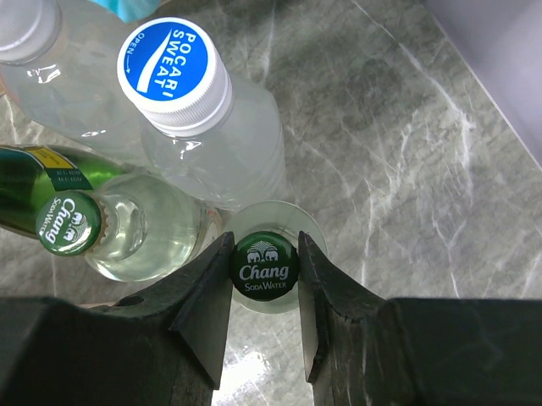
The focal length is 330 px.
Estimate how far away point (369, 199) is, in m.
0.297
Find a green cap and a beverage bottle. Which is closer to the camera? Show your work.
Green cap: pixel (264, 262), depth ≈ 12.6 cm
Beverage bottle: pixel (136, 227), depth ≈ 15.8 cm
Depths: 12.6 < 15.8
Answer: green cap
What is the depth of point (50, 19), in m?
0.117
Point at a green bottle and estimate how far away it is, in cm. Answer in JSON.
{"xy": [35, 171], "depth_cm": 17.9}
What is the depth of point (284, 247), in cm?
12.7
